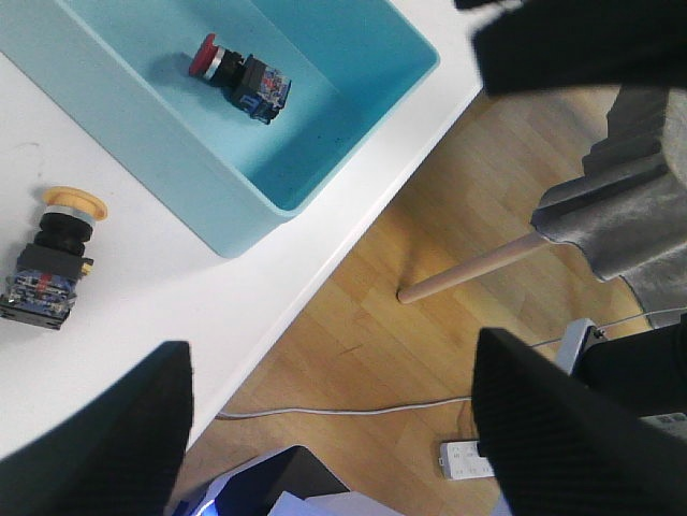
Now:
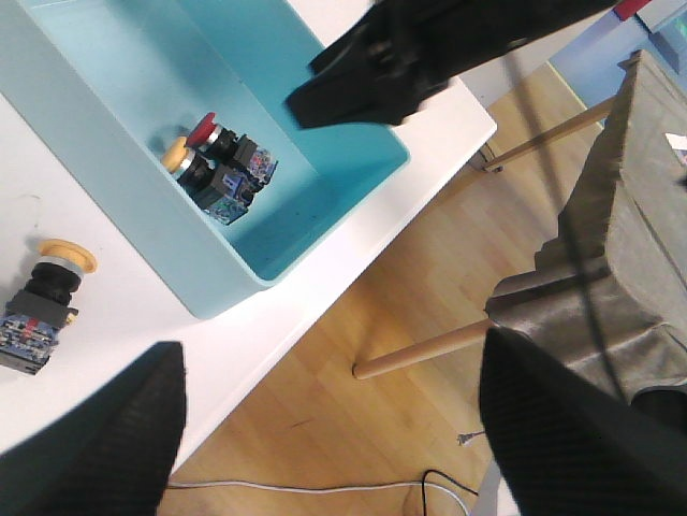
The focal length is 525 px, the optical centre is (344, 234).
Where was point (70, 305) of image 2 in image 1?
[84, 255]
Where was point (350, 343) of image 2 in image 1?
[392, 269]
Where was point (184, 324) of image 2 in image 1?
[209, 264]
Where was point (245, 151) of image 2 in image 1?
[253, 73]
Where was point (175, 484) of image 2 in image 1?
[233, 415]
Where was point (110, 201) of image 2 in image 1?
[113, 141]
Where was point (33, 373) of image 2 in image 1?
[57, 328]
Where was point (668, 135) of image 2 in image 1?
out of view
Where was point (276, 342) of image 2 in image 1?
[309, 275]
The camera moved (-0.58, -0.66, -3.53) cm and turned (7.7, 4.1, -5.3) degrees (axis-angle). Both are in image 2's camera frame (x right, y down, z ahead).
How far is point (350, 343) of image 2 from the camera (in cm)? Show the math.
In image 1: (392, 269)
Lens distortion: small
Without the rotation = (392, 269) rotated by (-7.7, -4.1, 5.3) degrees = (348, 343)
Parallax in x = 348 − 350 = -2 px, too small to triangulate
Depth ≈ 154.6 cm
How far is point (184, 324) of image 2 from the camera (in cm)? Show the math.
In image 1: (209, 264)
Lens distortion: small
Without the rotation = (209, 264) rotated by (-7.7, -4.1, 5.3) degrees = (160, 322)
Parallax in x = 160 − 184 = -24 px
Pixels from centre = 160 − 344 = -184 px
Depth = (focal length × move right − pixels from centre × move ahead) / parallax = (525 × (-0.58) − (-184) × (-3.53)) / (-24) = (-304.5 − 649.52) / (-24) = -954.02 / (-24) = 39.8 cm
